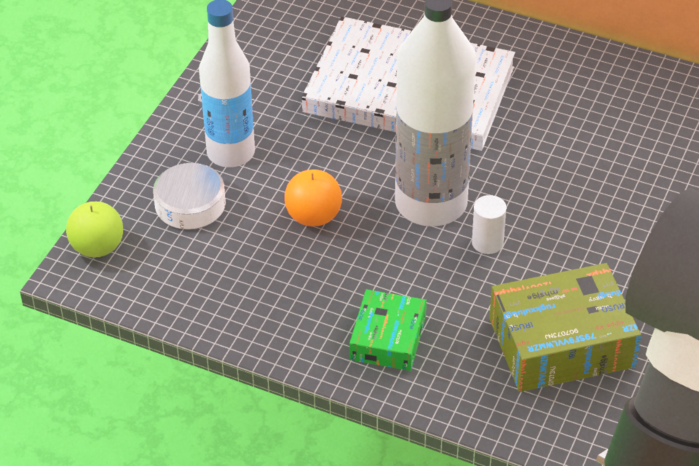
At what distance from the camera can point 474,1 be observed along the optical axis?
248.7 centimetres

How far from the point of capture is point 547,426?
77.89 inches

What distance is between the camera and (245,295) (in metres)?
2.11

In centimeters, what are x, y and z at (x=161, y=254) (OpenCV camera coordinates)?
(-22.2, 2.5, 215.3)

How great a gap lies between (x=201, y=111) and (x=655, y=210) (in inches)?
23.04

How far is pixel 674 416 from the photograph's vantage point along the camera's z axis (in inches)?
52.67

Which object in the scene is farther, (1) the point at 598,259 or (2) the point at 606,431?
(1) the point at 598,259

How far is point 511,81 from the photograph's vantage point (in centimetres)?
235.2

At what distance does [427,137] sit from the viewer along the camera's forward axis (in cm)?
207.2

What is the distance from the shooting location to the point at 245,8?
2.45 m

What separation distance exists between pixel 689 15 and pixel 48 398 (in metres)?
1.13

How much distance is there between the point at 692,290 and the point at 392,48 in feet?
3.66

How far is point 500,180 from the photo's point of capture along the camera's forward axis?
7.321 ft

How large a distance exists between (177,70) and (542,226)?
1.25 m

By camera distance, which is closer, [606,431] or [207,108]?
[606,431]

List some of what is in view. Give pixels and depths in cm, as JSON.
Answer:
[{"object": "cylinder", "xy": [488, 224], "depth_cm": 211.1}, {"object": "bottle", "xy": [226, 92], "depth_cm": 215.8}]

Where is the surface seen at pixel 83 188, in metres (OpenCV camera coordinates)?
(-0.449, -0.074, 3.076)
